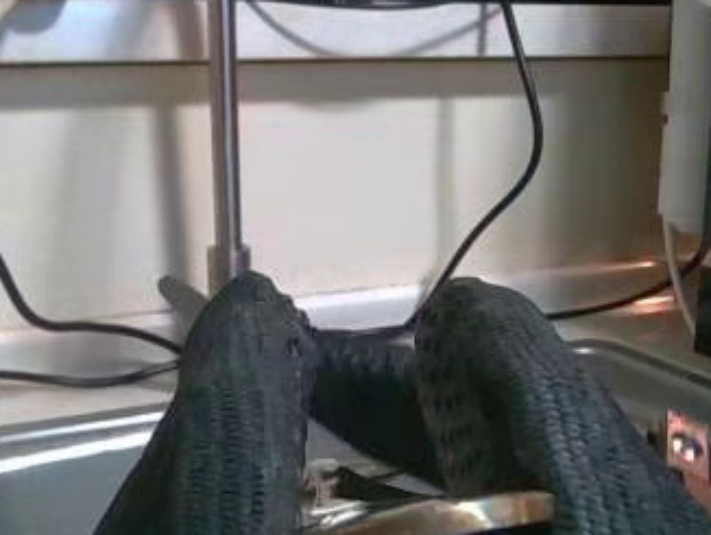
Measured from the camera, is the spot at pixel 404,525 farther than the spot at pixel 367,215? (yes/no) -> No
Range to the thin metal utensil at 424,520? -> 6.5 cm
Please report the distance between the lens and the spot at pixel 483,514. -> 6.5 cm
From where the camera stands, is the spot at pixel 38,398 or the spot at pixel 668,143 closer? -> The spot at pixel 38,398
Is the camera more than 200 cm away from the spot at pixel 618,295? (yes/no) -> No
